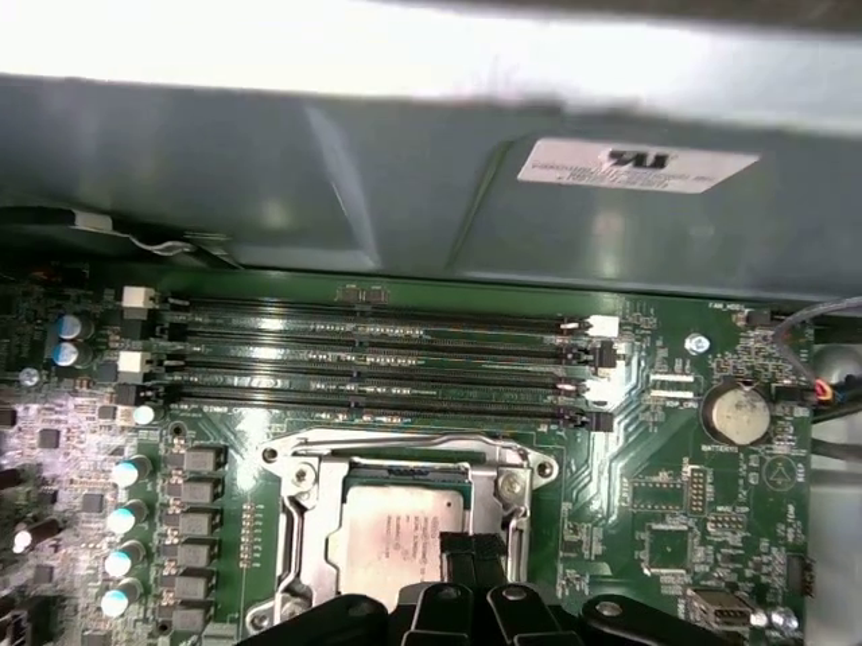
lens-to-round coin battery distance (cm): 18
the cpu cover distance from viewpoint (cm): 18
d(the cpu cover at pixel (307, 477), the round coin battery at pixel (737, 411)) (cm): 15
